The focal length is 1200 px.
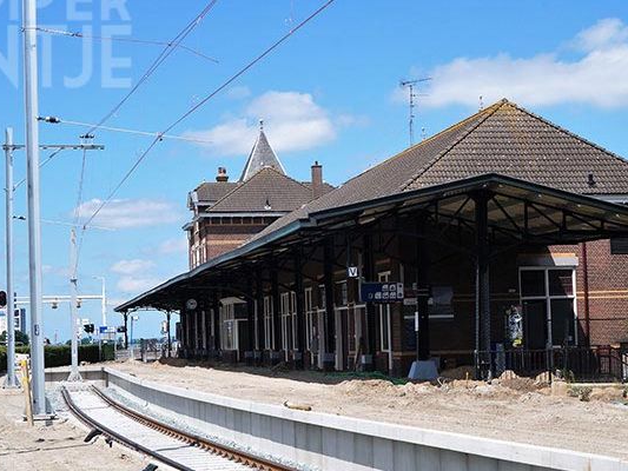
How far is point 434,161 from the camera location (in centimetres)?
3565

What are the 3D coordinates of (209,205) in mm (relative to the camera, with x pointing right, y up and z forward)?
(-6679, 1914, 76393)

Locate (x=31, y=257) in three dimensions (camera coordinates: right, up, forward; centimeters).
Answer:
(-625, -48, 2656)

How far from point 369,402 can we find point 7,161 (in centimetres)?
1993

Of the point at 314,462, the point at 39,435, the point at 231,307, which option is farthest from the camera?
the point at 231,307

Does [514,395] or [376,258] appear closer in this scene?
[514,395]

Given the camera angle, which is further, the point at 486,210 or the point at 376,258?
the point at 376,258

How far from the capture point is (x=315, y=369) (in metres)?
42.6

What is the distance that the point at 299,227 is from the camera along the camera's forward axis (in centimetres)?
2793

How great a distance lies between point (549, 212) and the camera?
3121 cm

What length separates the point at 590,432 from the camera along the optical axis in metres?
17.5

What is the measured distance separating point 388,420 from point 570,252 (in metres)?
17.9

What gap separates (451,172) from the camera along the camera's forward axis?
35.7 m

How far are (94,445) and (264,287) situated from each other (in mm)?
32955

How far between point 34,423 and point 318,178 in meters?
41.9

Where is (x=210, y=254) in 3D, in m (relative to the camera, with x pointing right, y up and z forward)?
(-6.28, -1.18, 72.70)

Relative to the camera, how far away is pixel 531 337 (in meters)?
35.1

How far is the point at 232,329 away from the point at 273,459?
4720 centimetres

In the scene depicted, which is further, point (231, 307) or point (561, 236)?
point (231, 307)

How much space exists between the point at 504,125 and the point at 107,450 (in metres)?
22.5

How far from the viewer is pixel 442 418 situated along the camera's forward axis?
20227mm

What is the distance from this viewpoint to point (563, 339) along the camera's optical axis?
3551cm

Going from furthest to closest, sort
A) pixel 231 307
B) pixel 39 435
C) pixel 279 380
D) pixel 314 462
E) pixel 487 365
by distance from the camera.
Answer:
1. pixel 231 307
2. pixel 279 380
3. pixel 487 365
4. pixel 39 435
5. pixel 314 462
